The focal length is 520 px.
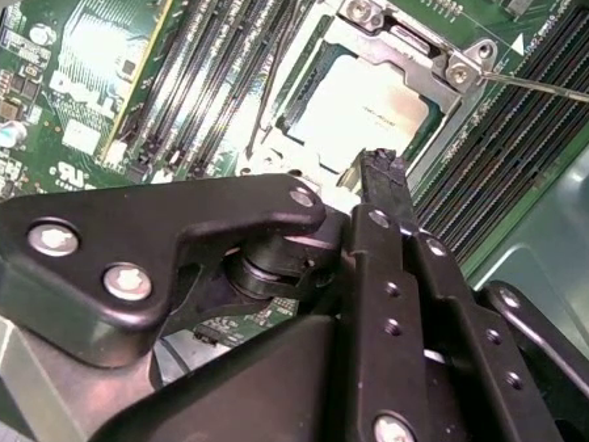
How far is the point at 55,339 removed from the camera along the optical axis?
7.1 centimetres

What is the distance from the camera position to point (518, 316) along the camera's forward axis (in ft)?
0.360

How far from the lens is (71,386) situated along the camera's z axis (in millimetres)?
68

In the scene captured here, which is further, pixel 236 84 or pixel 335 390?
pixel 236 84

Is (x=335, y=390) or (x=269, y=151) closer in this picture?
(x=335, y=390)

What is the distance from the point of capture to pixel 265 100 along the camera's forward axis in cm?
20.7

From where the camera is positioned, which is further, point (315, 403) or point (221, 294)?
point (221, 294)

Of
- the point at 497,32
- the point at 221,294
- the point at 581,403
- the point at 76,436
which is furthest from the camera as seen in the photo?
the point at 497,32

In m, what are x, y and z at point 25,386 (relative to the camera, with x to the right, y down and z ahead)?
(-0.036, 0.022, 0.071)

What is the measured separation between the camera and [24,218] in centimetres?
7.5

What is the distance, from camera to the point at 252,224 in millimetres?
101

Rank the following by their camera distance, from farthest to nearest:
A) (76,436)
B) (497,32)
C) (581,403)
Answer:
1. (497,32)
2. (581,403)
3. (76,436)

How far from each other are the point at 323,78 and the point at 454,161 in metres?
0.067

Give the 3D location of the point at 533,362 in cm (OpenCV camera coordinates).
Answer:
(4.9, 2.9, 10.4)

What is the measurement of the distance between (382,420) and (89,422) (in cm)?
3.6

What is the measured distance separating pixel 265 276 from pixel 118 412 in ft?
0.174

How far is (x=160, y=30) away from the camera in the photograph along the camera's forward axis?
0.169 metres

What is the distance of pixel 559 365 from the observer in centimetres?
9.9

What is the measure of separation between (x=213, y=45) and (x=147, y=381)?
0.154 m

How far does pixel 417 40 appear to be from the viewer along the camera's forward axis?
0.192 m

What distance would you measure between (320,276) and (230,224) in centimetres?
3.0

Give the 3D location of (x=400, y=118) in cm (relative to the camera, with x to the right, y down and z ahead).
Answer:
(4.2, -4.0, 20.2)

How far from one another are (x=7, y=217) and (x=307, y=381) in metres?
0.048
